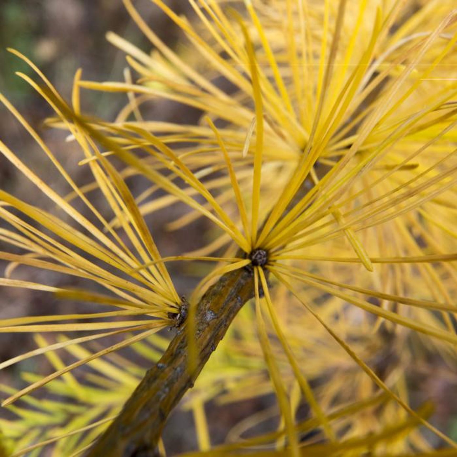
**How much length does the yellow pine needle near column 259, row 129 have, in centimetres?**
about 2.7 centimetres

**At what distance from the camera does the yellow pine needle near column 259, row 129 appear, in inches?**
about 3.3 inches

